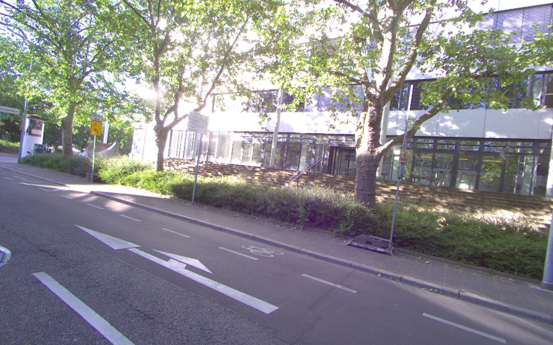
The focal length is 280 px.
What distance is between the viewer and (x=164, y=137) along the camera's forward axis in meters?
14.4

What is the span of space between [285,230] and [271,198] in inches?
62.7

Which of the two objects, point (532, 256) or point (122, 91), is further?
point (122, 91)

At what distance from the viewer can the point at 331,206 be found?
28.6 feet

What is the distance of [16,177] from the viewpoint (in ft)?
47.0

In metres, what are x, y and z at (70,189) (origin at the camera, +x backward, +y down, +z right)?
(-12.63, 0.39, -9.19)

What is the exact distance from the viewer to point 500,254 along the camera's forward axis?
257 inches

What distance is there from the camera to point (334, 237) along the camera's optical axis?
27.0 feet

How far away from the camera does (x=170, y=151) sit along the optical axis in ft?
109

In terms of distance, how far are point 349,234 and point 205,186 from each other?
648 cm

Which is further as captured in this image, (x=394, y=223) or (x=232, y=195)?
(x=232, y=195)

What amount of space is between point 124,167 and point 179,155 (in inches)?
583

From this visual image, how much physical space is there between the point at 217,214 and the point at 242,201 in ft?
3.26

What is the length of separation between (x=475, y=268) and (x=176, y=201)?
33.6 feet

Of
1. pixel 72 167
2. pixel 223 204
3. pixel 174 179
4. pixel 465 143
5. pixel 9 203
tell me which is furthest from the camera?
pixel 465 143

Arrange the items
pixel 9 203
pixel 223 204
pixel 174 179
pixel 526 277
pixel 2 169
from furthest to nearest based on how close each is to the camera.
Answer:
pixel 2 169, pixel 174 179, pixel 223 204, pixel 9 203, pixel 526 277

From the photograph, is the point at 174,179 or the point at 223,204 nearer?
the point at 223,204

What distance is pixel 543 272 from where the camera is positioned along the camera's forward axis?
6.06m

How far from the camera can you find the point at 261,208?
9775mm

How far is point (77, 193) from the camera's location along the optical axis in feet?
37.8

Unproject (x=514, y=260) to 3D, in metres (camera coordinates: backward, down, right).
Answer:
(-6.37, 1.74, 5.32)

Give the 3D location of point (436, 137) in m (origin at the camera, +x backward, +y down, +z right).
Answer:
(-18.71, -2.71, 10.44)

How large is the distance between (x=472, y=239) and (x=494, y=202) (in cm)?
725
